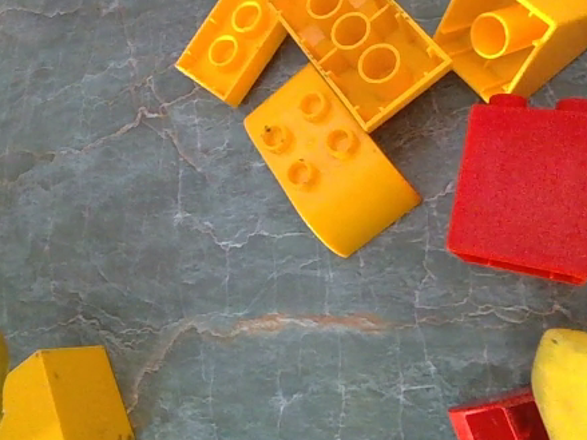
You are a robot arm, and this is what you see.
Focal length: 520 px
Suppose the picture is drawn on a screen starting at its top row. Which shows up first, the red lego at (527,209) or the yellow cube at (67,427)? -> The red lego.
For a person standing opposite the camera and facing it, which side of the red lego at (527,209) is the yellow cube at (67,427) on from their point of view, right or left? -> Right.
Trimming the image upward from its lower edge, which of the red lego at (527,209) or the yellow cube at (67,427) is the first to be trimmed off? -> The yellow cube.
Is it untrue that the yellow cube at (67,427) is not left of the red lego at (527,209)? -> Yes.
